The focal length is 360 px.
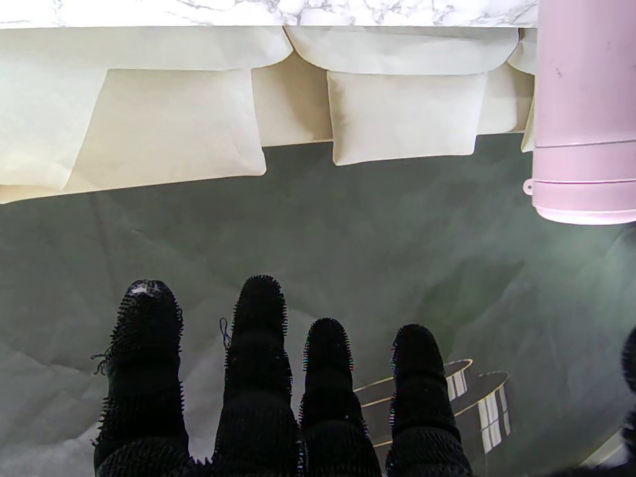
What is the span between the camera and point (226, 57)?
1.653ft

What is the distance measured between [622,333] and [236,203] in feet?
3.969

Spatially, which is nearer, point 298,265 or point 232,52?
point 232,52

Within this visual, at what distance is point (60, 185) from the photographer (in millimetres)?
446

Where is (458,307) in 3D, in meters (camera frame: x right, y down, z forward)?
(0.304, 0.151, 0.773)

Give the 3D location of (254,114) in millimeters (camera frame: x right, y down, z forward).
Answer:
(-93, -182, 540)

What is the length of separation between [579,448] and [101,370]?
127.1 cm

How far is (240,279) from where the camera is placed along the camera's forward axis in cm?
55.8

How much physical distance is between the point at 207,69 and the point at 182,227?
0.219m

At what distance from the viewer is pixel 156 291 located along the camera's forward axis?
10.7 cm

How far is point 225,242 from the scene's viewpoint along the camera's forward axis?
0.542 meters

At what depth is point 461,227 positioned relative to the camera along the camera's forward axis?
74.8 cm

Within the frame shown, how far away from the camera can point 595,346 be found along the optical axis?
1000 millimetres

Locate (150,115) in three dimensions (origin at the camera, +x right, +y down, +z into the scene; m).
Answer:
(-0.219, -0.160, 0.480)

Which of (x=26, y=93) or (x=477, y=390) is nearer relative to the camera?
(x=26, y=93)

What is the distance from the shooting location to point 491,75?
68.1 centimetres

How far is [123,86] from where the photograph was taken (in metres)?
0.463

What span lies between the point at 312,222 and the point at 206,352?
260 mm

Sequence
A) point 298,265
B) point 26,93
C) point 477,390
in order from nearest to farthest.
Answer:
point 26,93 → point 298,265 → point 477,390

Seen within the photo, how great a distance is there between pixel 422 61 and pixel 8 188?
2.024 feet

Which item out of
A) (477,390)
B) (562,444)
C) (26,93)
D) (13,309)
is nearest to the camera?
(26,93)

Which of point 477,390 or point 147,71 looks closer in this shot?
point 147,71

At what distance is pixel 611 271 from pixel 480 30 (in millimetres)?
784
